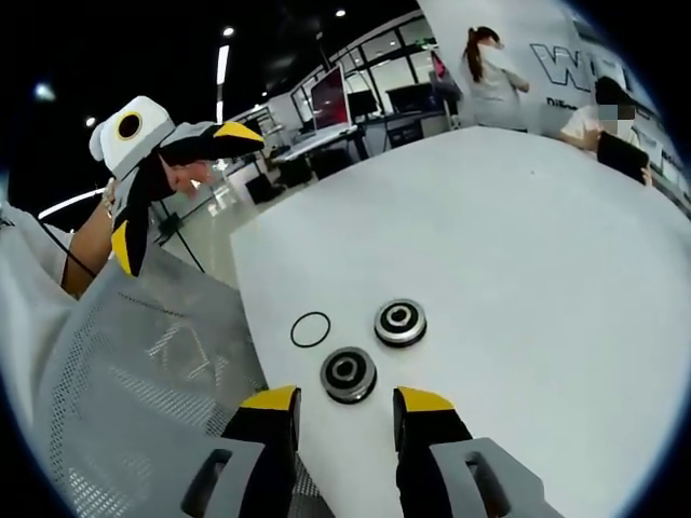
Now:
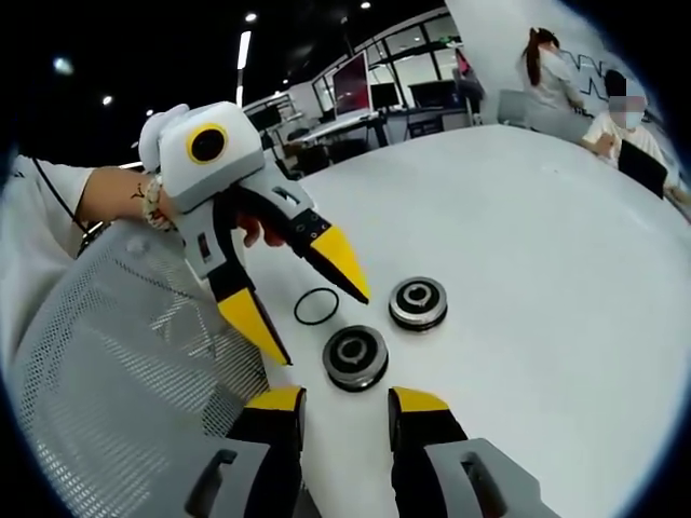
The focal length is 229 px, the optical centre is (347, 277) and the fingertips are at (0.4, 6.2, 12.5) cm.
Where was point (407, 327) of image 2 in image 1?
[392, 345]
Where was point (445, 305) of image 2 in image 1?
[424, 323]
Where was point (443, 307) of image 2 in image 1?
[422, 324]
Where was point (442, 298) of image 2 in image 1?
[421, 317]
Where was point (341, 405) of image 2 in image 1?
[339, 415]
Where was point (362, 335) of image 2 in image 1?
[352, 355]
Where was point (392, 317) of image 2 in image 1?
[378, 337]
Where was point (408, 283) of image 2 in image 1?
[390, 305]
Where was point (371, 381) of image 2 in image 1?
[364, 393]
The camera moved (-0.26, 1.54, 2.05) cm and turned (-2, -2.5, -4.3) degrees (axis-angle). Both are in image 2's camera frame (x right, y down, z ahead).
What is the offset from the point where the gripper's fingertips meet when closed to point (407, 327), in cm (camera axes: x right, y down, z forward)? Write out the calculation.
Match in image 1: (392, 345)
Lens distortion: small
With the camera's turn undone = (392, 345) rotated by (2, 2.5, 4.3) degrees = (397, 341)
Parallax in y = 341 - 327 = 14 px
Pixels from centre = 341 - 277 = 64 px
Depth = (focal length * move down - pixels from centre * move ahead) / parallax = (229 * 1.54 - 64 * 2.05) / 14 = (352.66 - 131.2) / 14 = 221.46 / 14 = 15.8 cm
Right of the camera: about 4.4 cm
Down from the camera: about 3.6 cm
Offset = (right, down, depth) - fingertips = (4.4, 3.6, 15.8) - (0.4, 6.2, 12.5) = (4.0, -2.6, 3.3) cm
Between the fingers? no
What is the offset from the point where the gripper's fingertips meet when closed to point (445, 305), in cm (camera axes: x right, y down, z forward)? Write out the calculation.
Match in image 1: (424, 323)
Lens distortion: too large to triangulate
Estimated depth: about 14.7 cm
Right of the camera: about 6.8 cm
Down from the camera: about 1.9 cm
Offset = (right, down, depth) - fingertips = (6.8, 1.9, 14.7) - (0.4, 6.2, 12.5) = (6.4, -4.3, 2.2) cm
Between the fingers? no
